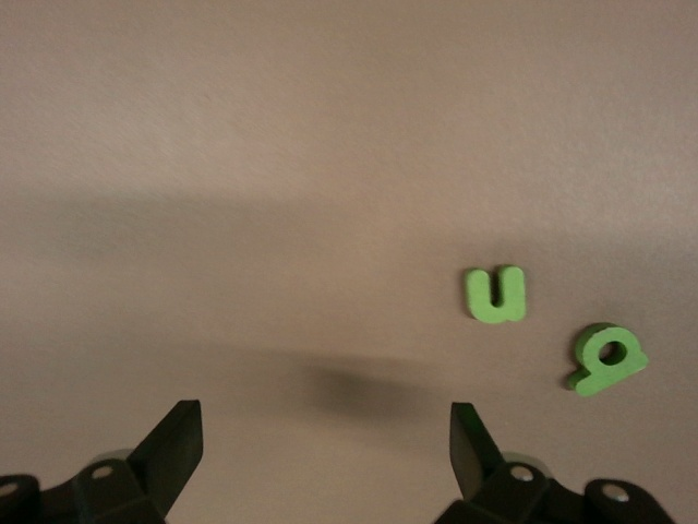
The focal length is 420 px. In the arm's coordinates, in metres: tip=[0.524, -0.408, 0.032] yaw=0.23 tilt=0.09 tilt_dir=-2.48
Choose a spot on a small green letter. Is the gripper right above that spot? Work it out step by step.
Small green letter: pixel (509, 308)
Spot straight below the gripper: (336, 388)
Gap right in the image ~ 0.077 m
Gap up in the image ~ 0.040 m
Image right, in the arm's axes = (cos(yaw), sin(yaw)) = (cos(0.23), sin(0.23)) = (0.974, 0.228)
Image up, in the arm's axes = (-sin(yaw), cos(yaw)) = (-0.228, 0.974)
Move = gap right * image right + gap up * image up = 0.077 * (0.974, 0.228) + 0.040 * (-0.228, 0.974) = (0.066, 0.057) m
Target = tip + move = (0.524, -0.408) + (0.066, 0.057) = (0.590, -0.351) m
Length of the move = sqrt(0.066**2 + 0.057**2) = 0.087 m
Lined up (within 0.02 m)? 0.087 >= 0.02, so no
